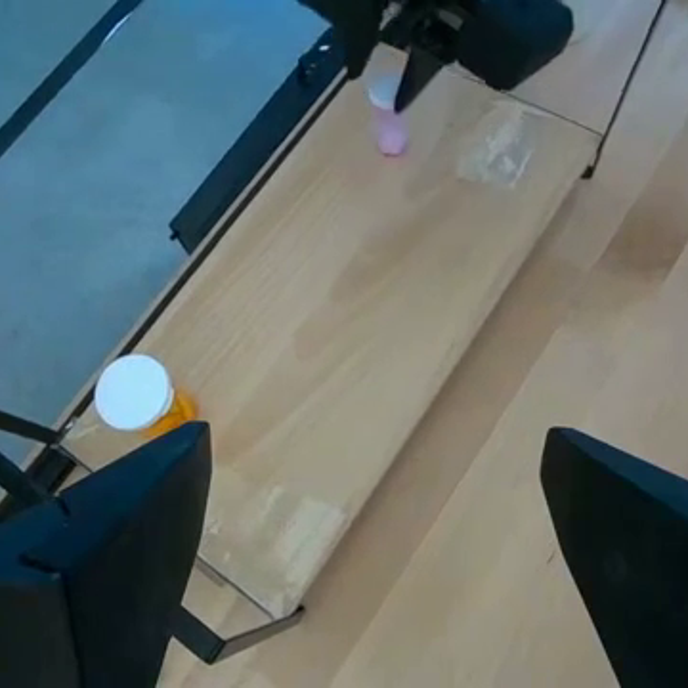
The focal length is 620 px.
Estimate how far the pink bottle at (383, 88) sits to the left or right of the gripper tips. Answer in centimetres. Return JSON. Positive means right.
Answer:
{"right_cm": 3.1}
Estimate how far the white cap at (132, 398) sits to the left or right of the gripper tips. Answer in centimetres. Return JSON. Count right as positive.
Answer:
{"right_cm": -12.3}
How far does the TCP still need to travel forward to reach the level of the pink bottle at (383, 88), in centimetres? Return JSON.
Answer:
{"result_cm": 37.8}
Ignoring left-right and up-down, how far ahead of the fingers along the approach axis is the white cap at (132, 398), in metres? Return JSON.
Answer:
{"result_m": 0.236}
